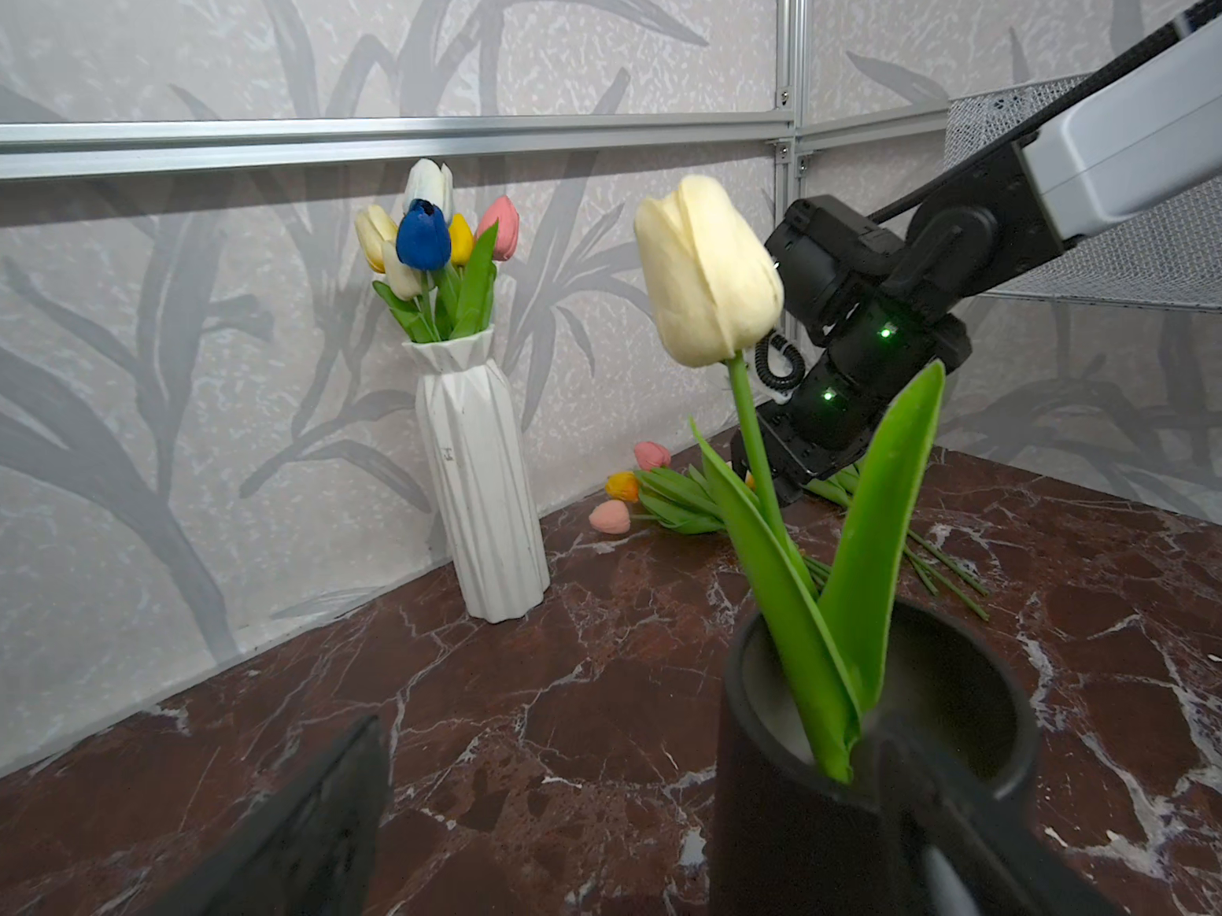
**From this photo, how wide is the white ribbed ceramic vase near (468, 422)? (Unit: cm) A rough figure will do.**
7 cm

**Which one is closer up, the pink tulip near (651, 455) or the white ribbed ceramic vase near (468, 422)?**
the white ribbed ceramic vase

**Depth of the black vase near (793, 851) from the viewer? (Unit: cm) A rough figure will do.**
12 cm

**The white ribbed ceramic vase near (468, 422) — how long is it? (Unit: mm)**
237 mm

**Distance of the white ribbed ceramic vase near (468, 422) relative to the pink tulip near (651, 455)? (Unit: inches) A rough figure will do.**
10 in

